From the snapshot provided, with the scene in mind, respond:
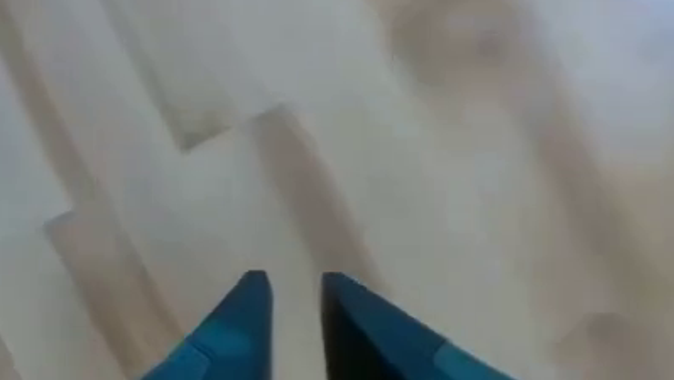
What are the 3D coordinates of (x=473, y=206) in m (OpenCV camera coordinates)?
(0.051, 0.007, 0.220)

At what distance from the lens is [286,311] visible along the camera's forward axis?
199 mm

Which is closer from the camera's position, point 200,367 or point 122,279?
point 200,367

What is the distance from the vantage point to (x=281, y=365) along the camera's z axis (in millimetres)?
197

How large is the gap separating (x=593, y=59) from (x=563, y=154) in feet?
0.134

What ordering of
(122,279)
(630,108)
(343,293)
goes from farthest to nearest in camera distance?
(630,108) → (122,279) → (343,293)

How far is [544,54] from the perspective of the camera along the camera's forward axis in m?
0.233

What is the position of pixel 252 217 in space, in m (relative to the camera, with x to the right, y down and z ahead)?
(-0.031, 0.010, 0.200)

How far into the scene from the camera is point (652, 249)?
23.4 centimetres

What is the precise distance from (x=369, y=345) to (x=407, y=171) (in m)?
0.142

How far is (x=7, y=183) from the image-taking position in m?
0.181

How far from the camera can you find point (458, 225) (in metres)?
0.218

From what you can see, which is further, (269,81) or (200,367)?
(269,81)

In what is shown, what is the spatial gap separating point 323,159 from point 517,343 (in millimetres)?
101

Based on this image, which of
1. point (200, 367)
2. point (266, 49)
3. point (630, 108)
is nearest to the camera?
point (200, 367)

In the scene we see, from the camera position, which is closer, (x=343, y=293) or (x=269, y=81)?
(x=343, y=293)

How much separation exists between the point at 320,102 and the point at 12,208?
0.389 ft

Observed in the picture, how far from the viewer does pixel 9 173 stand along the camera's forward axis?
0.597 feet

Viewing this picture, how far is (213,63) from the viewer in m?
0.202

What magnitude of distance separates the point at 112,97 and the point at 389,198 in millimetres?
109

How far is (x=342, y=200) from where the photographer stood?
0.208m

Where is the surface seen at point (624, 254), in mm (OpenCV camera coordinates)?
(110, 25, 231)

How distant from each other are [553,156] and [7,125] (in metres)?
0.206
